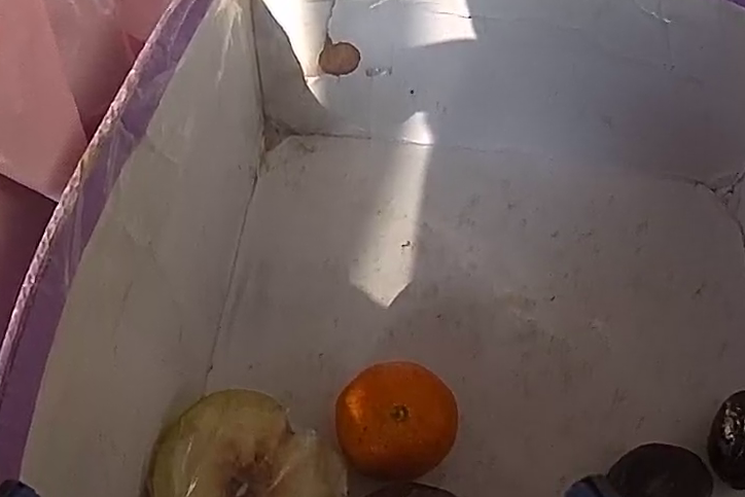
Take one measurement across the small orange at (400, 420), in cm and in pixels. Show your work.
Physical size ≈ 4.2 cm
Edges: (334, 420), (457, 420)
Size in pixels = 457 - 334 = 123 px
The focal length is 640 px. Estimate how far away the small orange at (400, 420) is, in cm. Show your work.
Depth = focal length × physical size / size in pixels = 640 × 4.2 / 123 = 21.9 cm
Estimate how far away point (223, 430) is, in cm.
20.6
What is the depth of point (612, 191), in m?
0.274
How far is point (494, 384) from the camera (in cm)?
23.9
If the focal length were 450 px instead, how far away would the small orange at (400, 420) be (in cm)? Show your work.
Depth = focal length × physical size / size in pixels = 450 × 4.2 / 123 = 15.4 cm
